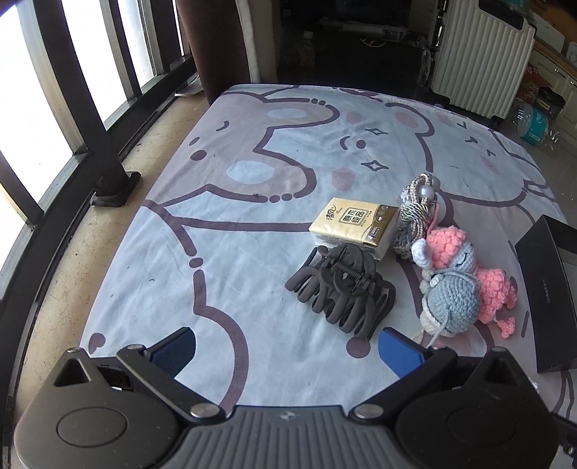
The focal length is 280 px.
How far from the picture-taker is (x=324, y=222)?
266 mm

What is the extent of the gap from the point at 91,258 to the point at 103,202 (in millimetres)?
107

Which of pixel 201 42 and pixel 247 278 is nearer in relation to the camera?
pixel 247 278

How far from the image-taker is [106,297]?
0.828 feet

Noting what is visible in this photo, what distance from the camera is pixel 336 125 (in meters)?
0.424

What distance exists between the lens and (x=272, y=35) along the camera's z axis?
1.539 ft

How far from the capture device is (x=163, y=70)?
490 millimetres

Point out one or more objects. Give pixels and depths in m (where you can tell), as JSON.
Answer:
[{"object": "pink-and-grey crocheted doll", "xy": [473, 264], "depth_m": 0.215}, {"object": "brown curtain", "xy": [213, 42], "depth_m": 0.422}, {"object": "white ribbed suitcase", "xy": [480, 50]}, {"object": "grey-blue crocheted ball toy", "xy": [451, 298], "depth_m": 0.188}, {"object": "bench", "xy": [220, 254], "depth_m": 0.276}, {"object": "yellow tissue pack", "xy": [356, 220], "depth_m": 0.250}]

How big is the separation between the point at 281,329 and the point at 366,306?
0.249ft

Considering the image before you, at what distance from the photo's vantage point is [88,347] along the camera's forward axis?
21.7cm

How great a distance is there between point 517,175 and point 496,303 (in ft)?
1.182

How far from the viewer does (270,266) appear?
26.6 cm

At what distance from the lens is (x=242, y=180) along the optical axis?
34.3 centimetres

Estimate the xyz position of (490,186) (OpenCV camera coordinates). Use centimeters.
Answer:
(32.0, -8.6, 35.3)

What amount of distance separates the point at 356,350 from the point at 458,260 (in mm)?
123

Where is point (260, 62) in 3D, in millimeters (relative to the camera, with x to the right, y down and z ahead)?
(-56, -359, 492)

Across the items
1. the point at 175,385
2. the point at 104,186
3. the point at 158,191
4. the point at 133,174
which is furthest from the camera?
the point at 133,174

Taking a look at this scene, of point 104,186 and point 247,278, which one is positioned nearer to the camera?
point 247,278
